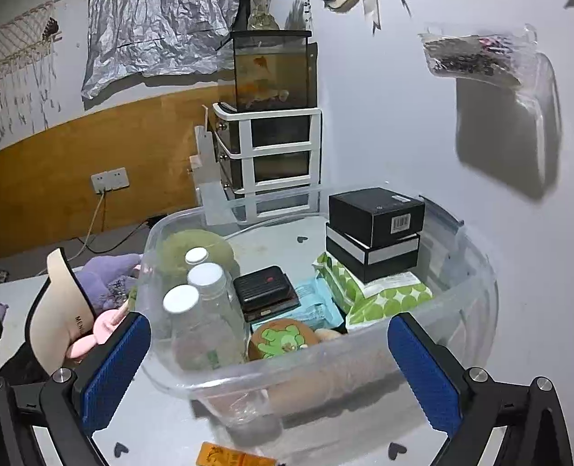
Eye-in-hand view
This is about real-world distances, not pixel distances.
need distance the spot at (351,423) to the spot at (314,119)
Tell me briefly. Looks like 61.2 cm.
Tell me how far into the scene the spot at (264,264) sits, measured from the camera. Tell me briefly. Somewhere near 58.2 cm.
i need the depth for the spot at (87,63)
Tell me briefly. Estimated at 73.2 cm.
